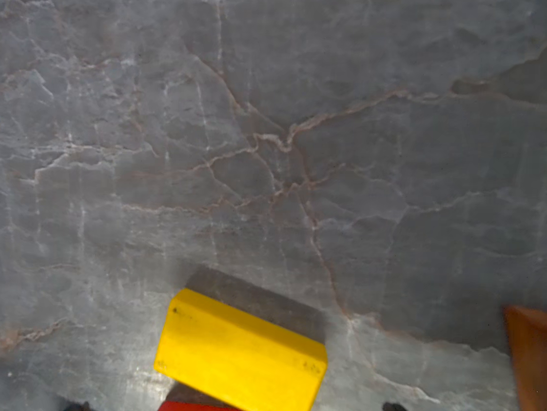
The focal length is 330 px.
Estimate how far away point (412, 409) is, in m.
0.123
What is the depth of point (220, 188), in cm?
12.6
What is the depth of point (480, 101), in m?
0.107
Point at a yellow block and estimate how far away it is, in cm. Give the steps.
Position in the image: (236, 356)
Edges: (163, 329), (317, 392)
Apparent size = sqrt((317 - 163)**2 + (392 - 329)**2) = 166 px
True size ~ 5.9 cm
Distance = focal length * true size / apparent size = 330 * 5.9 / 166 = 11.7 cm
